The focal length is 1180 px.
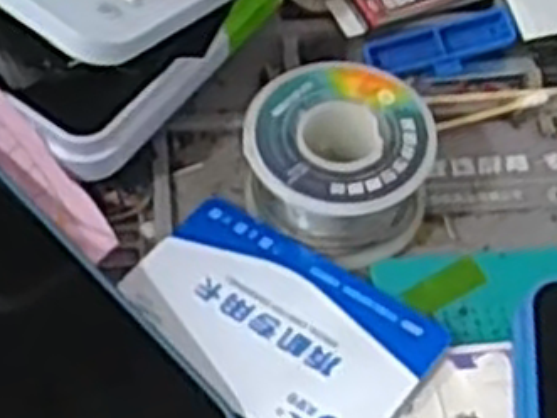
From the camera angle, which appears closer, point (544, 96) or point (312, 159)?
point (312, 159)

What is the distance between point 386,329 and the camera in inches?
12.69

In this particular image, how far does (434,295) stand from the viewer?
33.5 cm

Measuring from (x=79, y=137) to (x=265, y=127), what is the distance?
5.2cm

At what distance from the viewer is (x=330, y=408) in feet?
1.011

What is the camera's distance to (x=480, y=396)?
0.313m

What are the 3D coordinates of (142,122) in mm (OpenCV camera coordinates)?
(-39, -25, 338)

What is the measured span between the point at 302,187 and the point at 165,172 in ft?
0.181

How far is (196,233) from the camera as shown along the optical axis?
347 mm

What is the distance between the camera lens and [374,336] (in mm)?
321

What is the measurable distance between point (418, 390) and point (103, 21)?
127mm

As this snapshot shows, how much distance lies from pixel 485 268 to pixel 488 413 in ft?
0.152

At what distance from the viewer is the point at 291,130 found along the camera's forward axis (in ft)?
1.106

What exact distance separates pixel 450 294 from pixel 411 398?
0.038 m

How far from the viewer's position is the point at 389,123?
0.339m

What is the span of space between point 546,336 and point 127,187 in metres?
0.129

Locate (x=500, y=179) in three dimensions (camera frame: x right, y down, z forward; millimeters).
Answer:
(70, -9, 370)

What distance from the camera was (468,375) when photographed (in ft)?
1.040

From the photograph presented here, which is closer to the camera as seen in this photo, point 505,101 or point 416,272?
point 416,272

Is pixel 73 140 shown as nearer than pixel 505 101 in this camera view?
Yes

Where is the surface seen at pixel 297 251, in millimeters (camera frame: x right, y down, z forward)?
(5, 12, 340)
